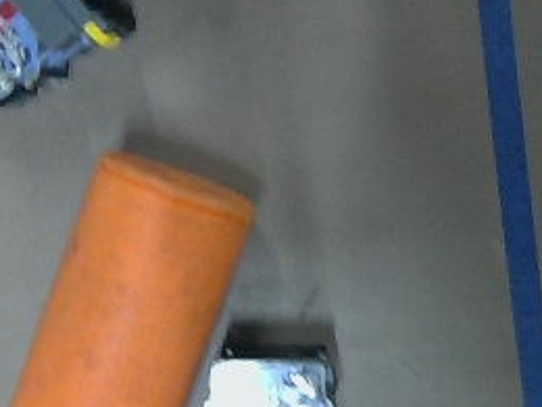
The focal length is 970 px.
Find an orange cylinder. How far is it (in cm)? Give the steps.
Pixel: (140, 286)
Edges: (51, 293), (206, 351)
Size in the image = √((206 - 51)² + (351 - 293)²) = 165 px
True size ≈ 4.5 cm
Depth = focal length × true size / size in the image = 970 × 4.5 / 165 = 26.5 cm
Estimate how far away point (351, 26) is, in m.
0.294
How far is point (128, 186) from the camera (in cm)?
25.5
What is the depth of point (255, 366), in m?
0.276
